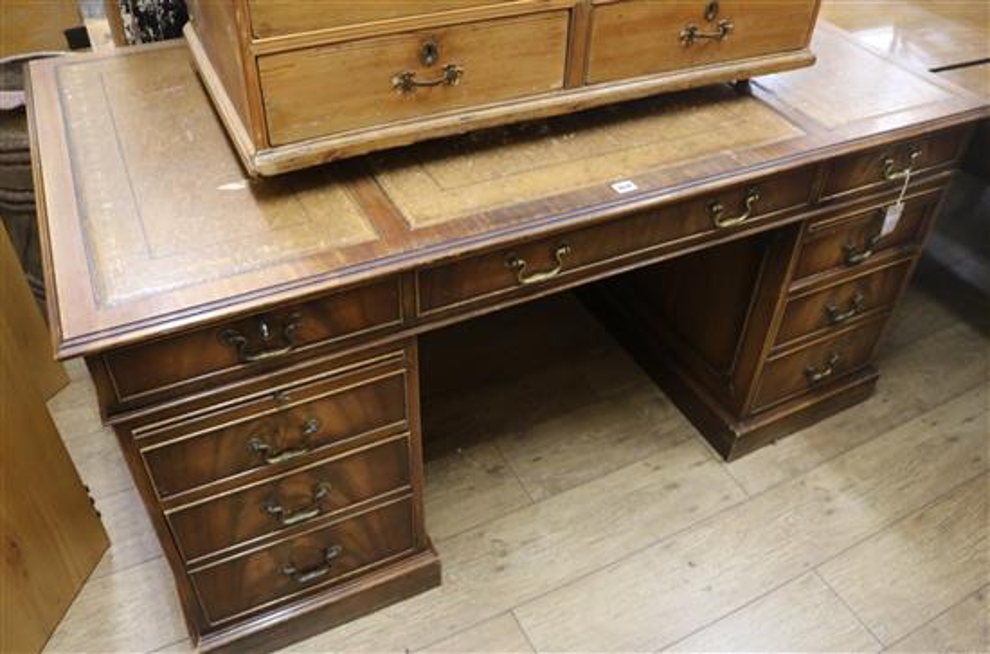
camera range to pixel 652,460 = 2.39m
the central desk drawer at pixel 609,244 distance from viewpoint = 1.80m
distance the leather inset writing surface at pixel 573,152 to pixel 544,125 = 0.08m
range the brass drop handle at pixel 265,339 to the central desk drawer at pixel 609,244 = 0.53m
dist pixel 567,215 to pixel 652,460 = 0.83m
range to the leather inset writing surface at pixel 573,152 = 1.83m
